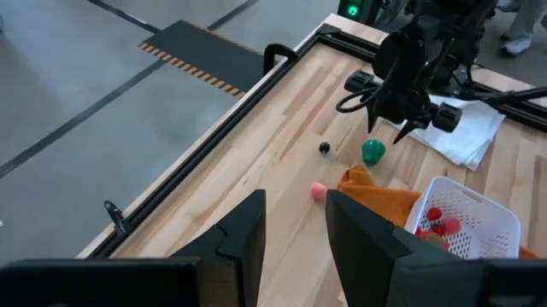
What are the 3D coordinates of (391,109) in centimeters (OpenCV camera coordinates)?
(16.7, -6.7, 39.8)

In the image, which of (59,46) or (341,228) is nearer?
(341,228)

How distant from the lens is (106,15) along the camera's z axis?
246.4cm

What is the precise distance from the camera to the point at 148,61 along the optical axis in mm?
2123

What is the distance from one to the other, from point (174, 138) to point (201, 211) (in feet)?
4.227

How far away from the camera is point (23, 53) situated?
2120mm

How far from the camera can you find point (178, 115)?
1.816 metres

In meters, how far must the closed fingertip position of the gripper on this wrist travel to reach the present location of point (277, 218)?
0.433

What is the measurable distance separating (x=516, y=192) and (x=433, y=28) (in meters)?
0.483

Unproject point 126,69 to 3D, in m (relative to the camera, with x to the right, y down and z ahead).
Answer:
(-1.111, -0.649, 2.059)

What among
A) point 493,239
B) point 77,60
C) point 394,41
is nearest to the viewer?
point 394,41

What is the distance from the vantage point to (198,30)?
2399mm

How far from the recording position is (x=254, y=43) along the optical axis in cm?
234.8

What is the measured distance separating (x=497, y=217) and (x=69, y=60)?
8.753 ft

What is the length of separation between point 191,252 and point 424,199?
1.615 ft

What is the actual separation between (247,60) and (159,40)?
30.71 inches

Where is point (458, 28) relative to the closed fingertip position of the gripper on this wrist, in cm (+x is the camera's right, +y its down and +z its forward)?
(21.2, -17.3, 22.2)

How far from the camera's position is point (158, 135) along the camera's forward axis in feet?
5.624

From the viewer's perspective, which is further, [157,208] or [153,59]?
[153,59]

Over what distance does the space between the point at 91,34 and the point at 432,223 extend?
280.0cm

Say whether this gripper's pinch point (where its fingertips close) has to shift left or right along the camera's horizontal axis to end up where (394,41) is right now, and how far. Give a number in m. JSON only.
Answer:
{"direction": "right", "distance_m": 0.134}

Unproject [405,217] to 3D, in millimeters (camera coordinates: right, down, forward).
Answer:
(252, 120, 533)

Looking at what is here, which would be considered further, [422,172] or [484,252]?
[422,172]

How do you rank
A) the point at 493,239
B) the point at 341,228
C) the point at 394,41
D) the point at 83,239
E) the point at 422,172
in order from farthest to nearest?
the point at 83,239 > the point at 422,172 > the point at 493,239 > the point at 394,41 > the point at 341,228

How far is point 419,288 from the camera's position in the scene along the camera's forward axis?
0.050 metres

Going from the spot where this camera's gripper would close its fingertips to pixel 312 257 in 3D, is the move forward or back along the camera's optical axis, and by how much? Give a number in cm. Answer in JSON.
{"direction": "forward", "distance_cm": 38.3}

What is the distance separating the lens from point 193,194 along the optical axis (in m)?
0.550
